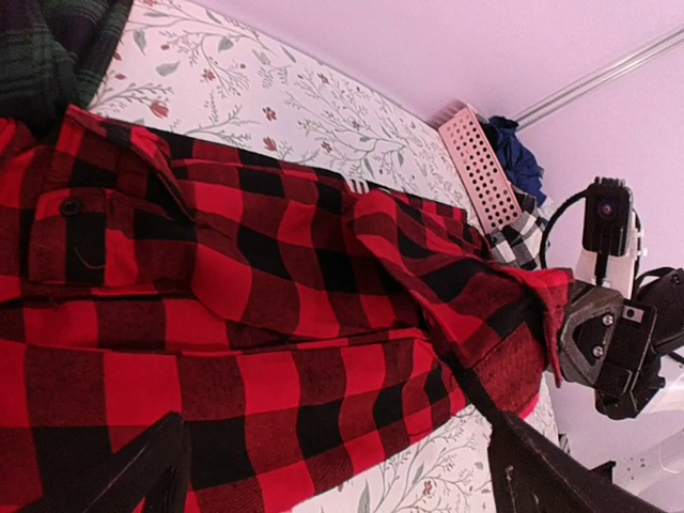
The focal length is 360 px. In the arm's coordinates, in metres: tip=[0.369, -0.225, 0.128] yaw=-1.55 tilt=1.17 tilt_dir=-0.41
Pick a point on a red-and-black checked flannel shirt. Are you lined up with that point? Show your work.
Red-and-black checked flannel shirt: at (215, 283)
Where the gripper would land if lowered vertically: (188, 432)
Offset right in the picture ≈ 0.000 m
Offset up in the picture ≈ 0.083 m
Picture right, in the arm's axes = (cos(yaw), sin(yaw)) = (cos(-1.55), sin(-1.55)) = (0.021, -1.000)
Picture up, in the arm's axes = (-sin(yaw), cos(yaw)) = (1.000, 0.021)
Move = offset right × picture right + offset up × picture up = 0.000 × (0.021, -1.000) + 0.083 × (1.000, 0.021) = (0.083, 0.002) m
New position = tip + move = (0.369, -0.225) + (0.083, 0.002) = (0.452, -0.223) m
Distance to move = √(0.083² + 0.002²) = 0.083 m
Lined up (within 0.02 m)? 0.083 ≥ 0.02, so no
